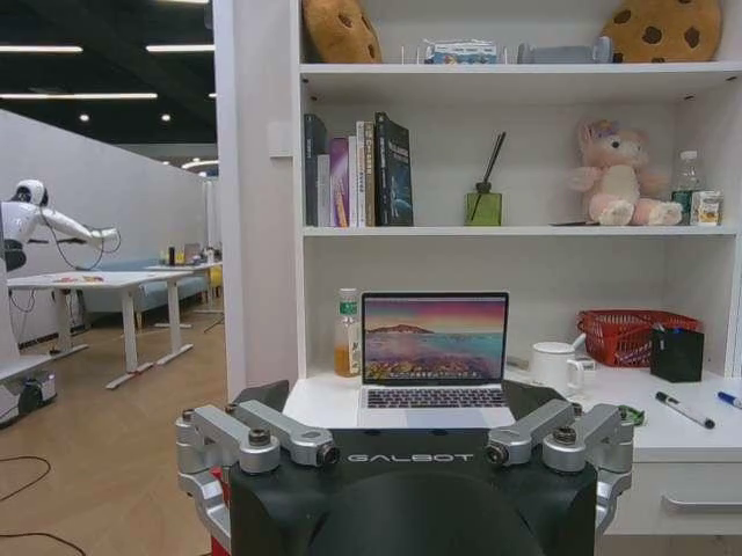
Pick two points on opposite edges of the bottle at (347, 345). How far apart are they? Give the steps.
Physical size ≈ 20.3 cm
Edges: (347, 289), (347, 377)
Size in pixels = 377 − 289 = 88 px
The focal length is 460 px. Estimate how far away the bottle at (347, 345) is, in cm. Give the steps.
Depth = focal length × physical size / size in pixels = 460 × 20.3 / 88 = 106.1 cm
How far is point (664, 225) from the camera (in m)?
1.041
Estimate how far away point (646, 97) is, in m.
1.136
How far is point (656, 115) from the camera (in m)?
1.195
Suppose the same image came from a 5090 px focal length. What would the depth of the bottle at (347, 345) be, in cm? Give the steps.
Depth = focal length × physical size / size in pixels = 5090 × 20.3 / 88 = 1174.2 cm
